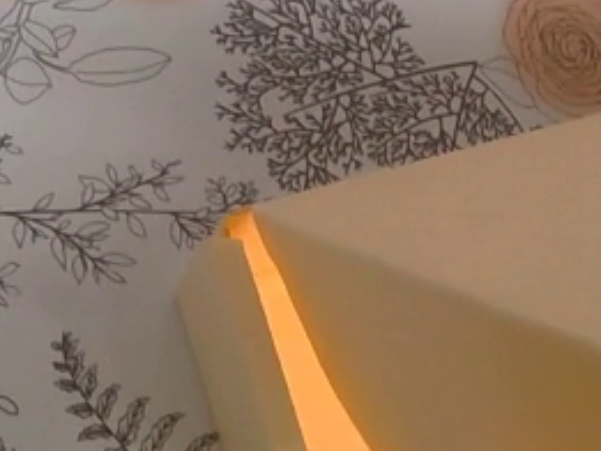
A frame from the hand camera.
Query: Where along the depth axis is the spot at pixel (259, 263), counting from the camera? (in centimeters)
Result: 13.7
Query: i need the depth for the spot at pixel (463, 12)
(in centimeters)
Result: 21.2
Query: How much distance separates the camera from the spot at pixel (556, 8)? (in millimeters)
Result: 221
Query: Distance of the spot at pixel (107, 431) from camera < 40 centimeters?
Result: Yes
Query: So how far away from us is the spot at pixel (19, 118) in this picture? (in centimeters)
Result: 17.3
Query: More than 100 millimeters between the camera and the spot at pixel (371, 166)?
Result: Yes
